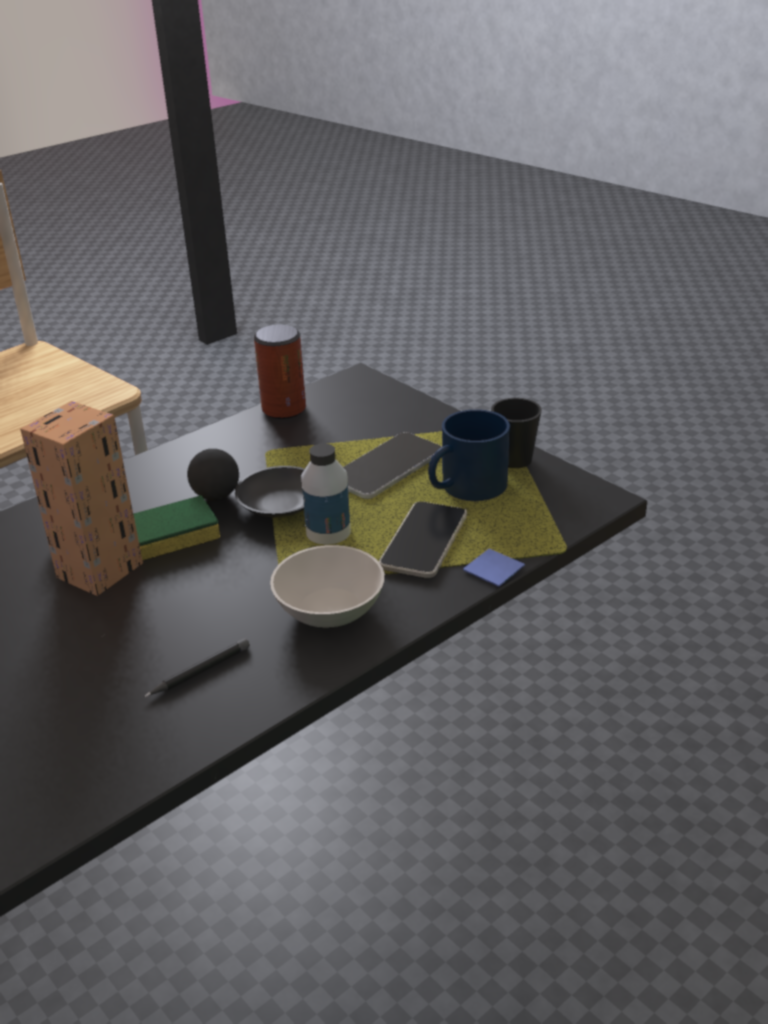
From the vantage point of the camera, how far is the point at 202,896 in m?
1.794

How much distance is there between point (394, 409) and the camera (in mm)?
1623

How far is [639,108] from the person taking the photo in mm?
4550

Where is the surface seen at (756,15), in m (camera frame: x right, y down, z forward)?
(1.363, -1.817, 4.063)

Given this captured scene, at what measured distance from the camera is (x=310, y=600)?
4.088ft

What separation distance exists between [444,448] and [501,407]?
0.143 meters

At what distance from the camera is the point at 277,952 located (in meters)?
1.703

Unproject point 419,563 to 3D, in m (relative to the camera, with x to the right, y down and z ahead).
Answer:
(0.041, 0.060, 1.286)

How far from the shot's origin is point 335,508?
1.314 meters

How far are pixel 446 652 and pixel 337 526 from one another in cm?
99.6

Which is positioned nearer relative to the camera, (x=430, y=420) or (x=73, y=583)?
(x=73, y=583)

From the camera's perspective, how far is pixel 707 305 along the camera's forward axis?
3.675 metres

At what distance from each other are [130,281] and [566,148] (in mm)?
2062

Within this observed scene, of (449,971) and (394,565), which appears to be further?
(449,971)

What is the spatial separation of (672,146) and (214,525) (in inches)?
148.44

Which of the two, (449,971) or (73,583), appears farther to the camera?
(449,971)

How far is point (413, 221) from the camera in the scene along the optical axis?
4472 millimetres
